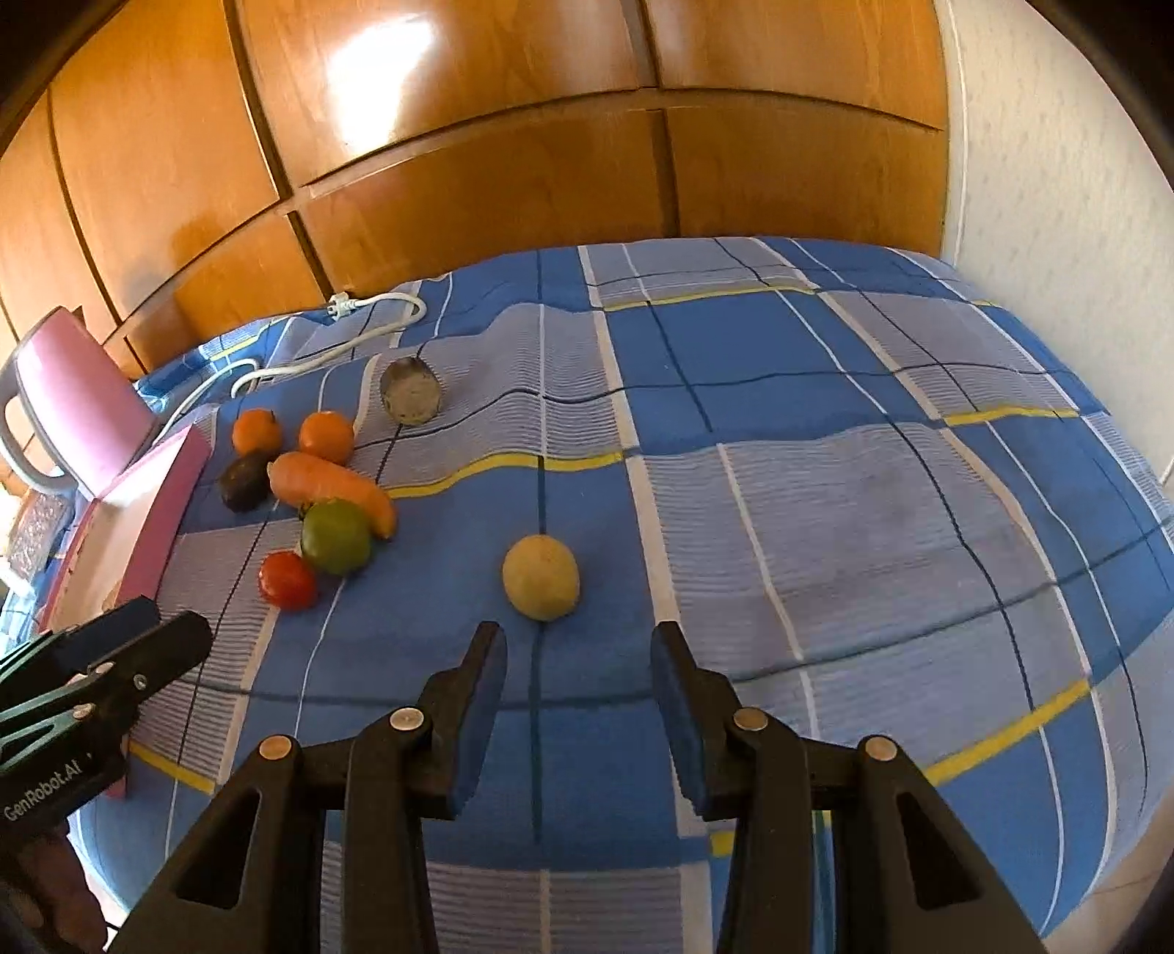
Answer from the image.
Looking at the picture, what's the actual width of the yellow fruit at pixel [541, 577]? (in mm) about 26 millimeters
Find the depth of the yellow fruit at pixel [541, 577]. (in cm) about 13.9 centimeters
